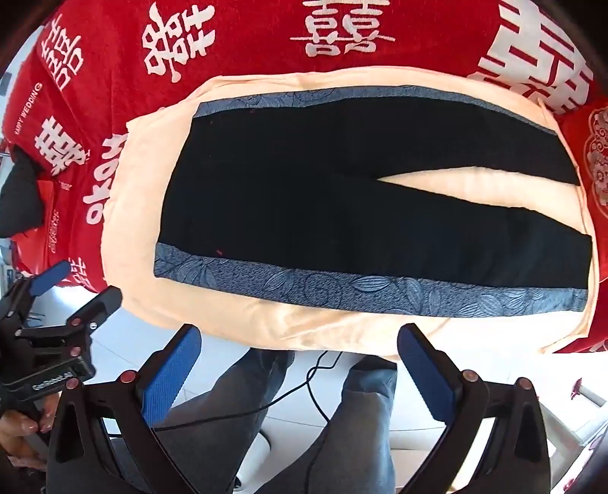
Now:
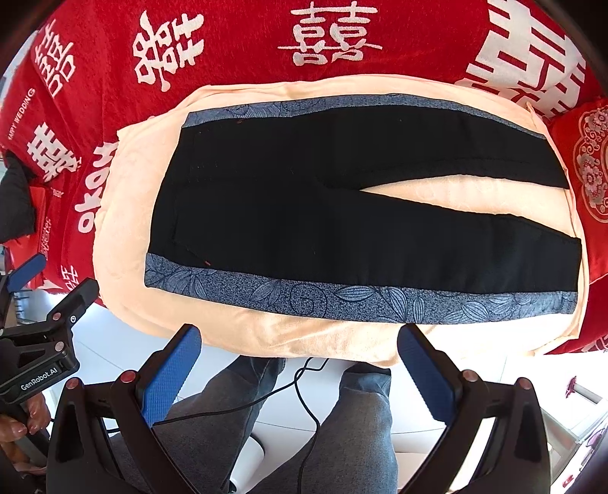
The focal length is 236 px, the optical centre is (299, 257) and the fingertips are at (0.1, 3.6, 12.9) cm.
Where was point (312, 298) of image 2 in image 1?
[326, 288]
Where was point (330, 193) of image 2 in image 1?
[345, 182]
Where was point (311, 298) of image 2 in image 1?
[326, 288]
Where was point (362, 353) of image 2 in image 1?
[374, 346]
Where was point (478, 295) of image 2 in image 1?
[493, 288]
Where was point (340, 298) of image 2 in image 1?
[355, 288]
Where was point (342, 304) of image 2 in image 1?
[357, 295]
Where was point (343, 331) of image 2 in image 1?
[357, 323]
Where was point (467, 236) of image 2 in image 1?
[483, 228]
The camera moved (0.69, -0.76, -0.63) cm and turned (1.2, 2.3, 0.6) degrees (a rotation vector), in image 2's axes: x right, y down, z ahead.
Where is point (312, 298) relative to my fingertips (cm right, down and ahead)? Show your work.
Same point in image 1: (326, 288)
Lens distortion: small
Corrected for the turn = (326, 288) rotated by (-1.2, -2.3, -0.6) degrees = (317, 293)
Disparity in x = 317 - 312 = 5 px, too small to triangulate
Depth by eye ≈ 29.9 cm
Right of the camera = (x - centre x) * depth / focal length = (312 - 299) * 29.9 / 236 = 1.6 cm
Down from the camera = (y - centre y) * depth / focal length = (298 - 257) * 29.9 / 236 = 5.2 cm
From the fingertips = (right, down, depth) - fingertips = (1.6, 5.2, 29.9) - (0.1, 3.6, 12.9) = (1.5, 1.6, 17.0) cm
Is that point where the fingertips would close? no
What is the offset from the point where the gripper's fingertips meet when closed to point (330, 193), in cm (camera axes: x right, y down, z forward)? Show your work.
Same point in image 1: (345, 182)
Lens distortion: small
Corrected for the turn = (345, 182) rotated by (-1.2, -2.3, -0.6) degrees = (334, 187)
Disparity in y = 187 - 193 = -6 px, too small to triangulate
Depth by eye ≈ 31.4 cm
Right of the camera ≈ 4.2 cm
Down from the camera ≈ -8.8 cm
From the fingertips = (right, down, depth) - fingertips = (4.2, -8.8, 31.4) - (0.1, 3.6, 12.9) = (4.1, -12.4, 18.5) cm
Is that point where the fingertips would close? no
